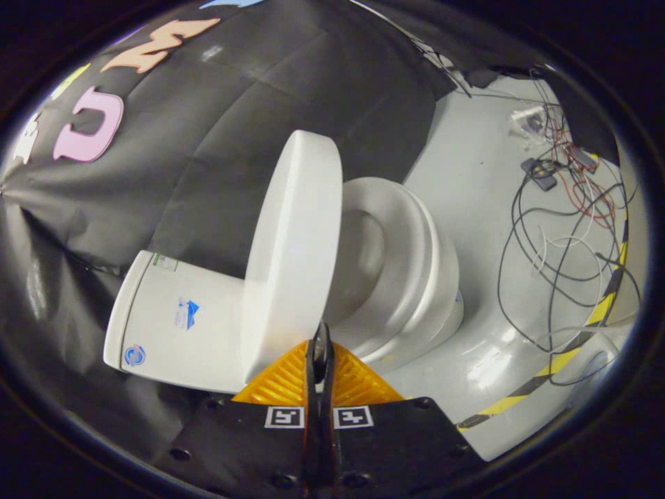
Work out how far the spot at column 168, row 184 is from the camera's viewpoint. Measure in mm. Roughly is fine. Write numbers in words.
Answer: Five hundred two millimetres
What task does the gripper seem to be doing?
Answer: Moving a toilet lid
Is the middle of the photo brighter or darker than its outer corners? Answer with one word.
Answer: Brighter
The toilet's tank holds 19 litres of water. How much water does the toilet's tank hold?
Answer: The toilet's tank holds 19 litres of water.
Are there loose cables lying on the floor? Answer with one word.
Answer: Yes
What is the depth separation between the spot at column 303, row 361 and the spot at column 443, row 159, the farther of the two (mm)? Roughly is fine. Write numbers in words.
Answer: Five hundred fifty-two millimetres
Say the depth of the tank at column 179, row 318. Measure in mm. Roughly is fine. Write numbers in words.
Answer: Three hundred sixty-nine millimetres
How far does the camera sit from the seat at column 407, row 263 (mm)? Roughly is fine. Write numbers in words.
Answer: Two hundred fourteen millimetres
